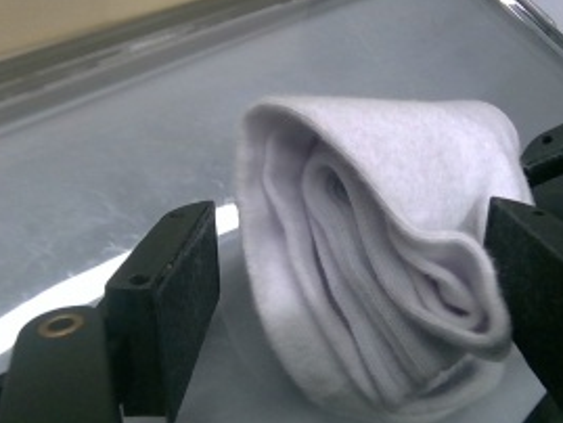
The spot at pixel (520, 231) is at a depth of 8.0 cm.
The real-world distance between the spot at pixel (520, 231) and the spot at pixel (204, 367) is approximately 7.8 cm.
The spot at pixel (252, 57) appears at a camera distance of 16.6 cm.
